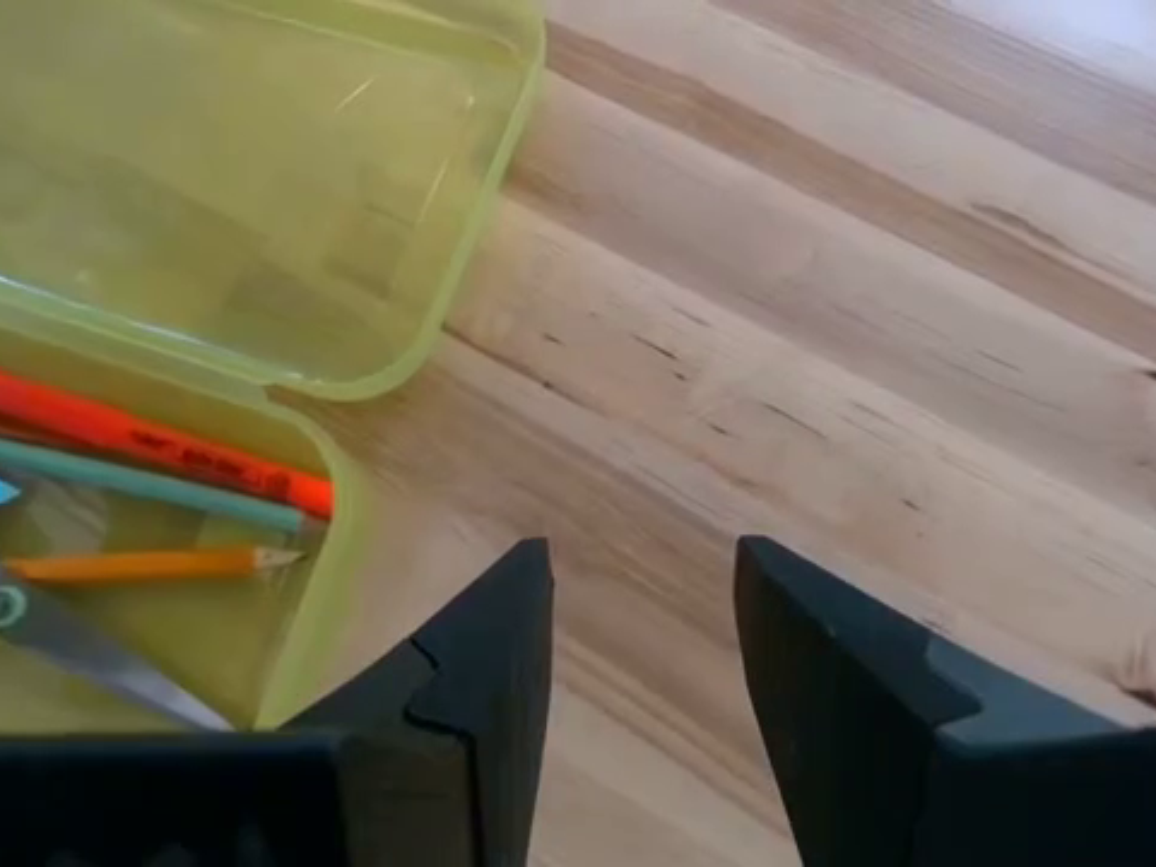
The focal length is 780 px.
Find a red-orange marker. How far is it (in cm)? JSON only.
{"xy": [121, 444], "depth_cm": 23.0}
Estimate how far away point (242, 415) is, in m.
0.233
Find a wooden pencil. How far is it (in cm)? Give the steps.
Location: (145, 571)
Opposite edges: (13, 574), (299, 557)
Size in pixels = √((299 - 13)² + (574 - 557)²) = 287 px
Actual size ≈ 8.6 cm
Depth = focal length × actual size / size in pixels = 780 × 8.6 / 287 = 23.4 cm
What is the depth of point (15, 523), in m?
0.231
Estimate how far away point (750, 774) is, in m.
0.209
